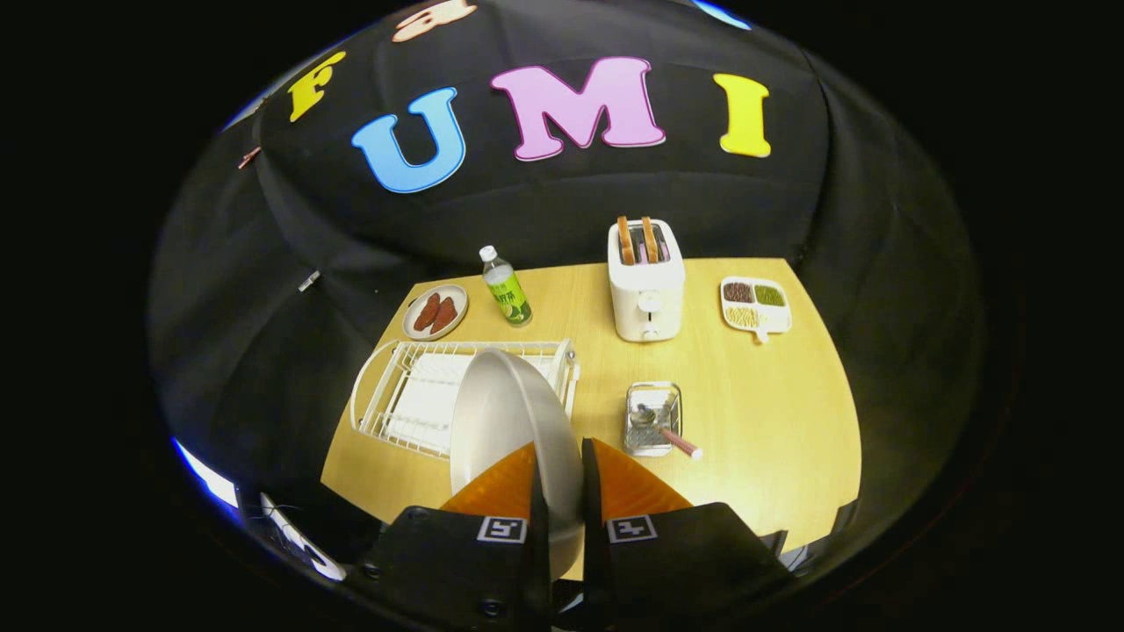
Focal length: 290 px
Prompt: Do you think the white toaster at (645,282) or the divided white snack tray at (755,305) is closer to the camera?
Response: The white toaster.

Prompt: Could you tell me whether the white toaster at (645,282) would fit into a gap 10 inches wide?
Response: Yes.

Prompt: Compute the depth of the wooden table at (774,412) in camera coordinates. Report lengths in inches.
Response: 13.8 inches.

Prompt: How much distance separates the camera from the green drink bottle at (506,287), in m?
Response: 0.518 meters.

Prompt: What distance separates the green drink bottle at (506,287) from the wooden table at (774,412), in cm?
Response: 52.7 centimeters.

